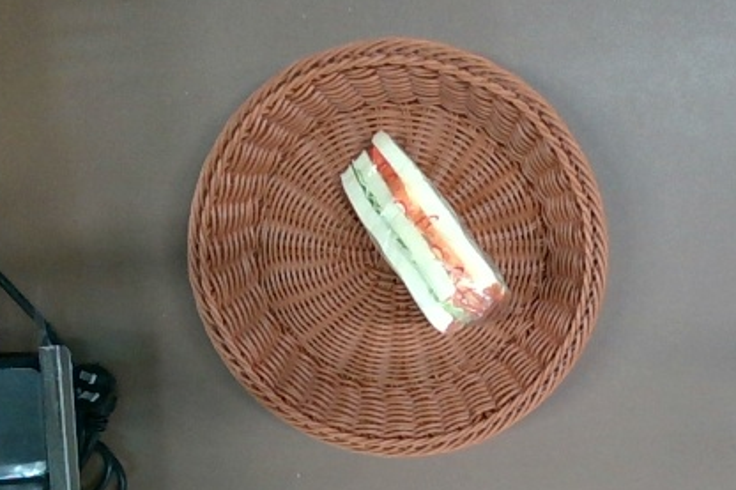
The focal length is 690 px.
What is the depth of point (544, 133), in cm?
44.6
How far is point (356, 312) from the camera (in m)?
0.528
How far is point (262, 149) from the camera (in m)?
0.479
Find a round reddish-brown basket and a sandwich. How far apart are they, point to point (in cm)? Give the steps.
Round reddish-brown basket: pixel (269, 315), depth ≈ 53.1 cm
Sandwich: pixel (425, 230), depth ≈ 42.9 cm
Difference across the image ≈ 13.1 cm
Depth difference = 53.1 − 42.9 = 10.2 cm
Distance = √(difference across the image² + depth difference²) = √(13.1² + 10.2²) = 16.6 cm
